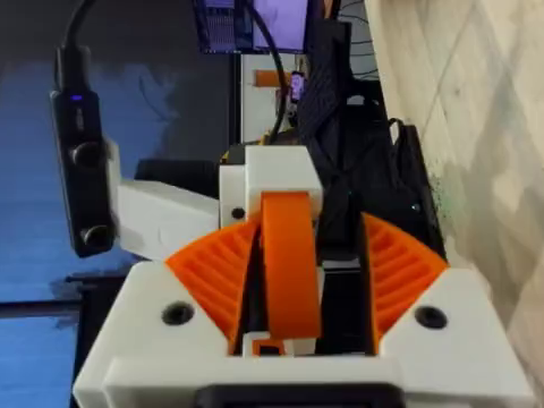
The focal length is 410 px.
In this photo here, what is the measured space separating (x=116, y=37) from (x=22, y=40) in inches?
19.61

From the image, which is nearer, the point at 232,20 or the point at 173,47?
the point at 232,20

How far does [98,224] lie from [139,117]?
6.798 feet

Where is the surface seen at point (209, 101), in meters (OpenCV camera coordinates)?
(-0.344, -0.566, 2.295)

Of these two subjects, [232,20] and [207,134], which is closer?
[232,20]

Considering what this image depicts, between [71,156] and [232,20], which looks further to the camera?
[232,20]

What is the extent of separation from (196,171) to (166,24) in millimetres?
2321

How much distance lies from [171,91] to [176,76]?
9.1 cm

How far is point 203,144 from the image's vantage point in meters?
2.237

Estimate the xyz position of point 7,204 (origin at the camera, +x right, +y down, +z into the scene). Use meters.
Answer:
(-1.317, 0.002, 2.134)

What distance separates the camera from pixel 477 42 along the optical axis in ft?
1.009

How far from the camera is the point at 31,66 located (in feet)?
7.497

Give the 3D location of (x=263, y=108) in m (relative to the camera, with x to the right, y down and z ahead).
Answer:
(-0.045, -0.525, 2.265)

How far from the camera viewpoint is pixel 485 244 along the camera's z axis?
301 mm

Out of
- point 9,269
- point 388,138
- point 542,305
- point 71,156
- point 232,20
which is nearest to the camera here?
point 542,305

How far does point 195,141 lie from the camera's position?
223.9cm

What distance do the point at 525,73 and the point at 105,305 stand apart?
1.939 meters

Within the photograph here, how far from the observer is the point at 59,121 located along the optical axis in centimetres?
28.1

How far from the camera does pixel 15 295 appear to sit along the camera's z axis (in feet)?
6.707

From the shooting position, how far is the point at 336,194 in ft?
1.163

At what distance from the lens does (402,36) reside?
0.460 m

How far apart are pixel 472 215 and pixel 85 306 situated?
6.226 ft

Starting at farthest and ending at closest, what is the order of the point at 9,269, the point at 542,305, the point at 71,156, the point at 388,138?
the point at 9,269 → the point at 388,138 → the point at 71,156 → the point at 542,305
